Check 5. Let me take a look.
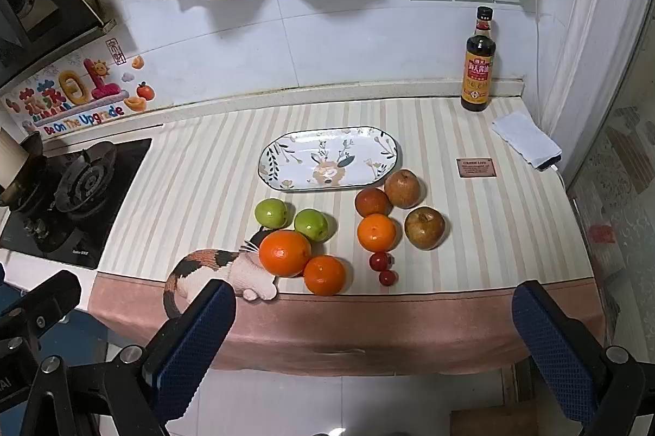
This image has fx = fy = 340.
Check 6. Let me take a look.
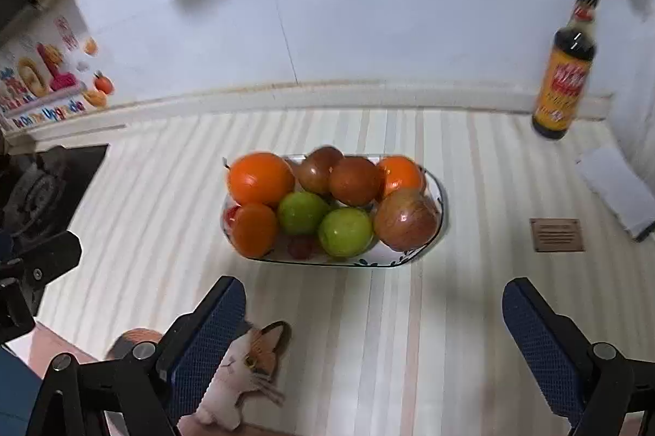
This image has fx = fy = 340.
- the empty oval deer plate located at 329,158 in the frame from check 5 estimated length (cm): 28.6
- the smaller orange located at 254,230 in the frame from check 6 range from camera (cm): 33.9
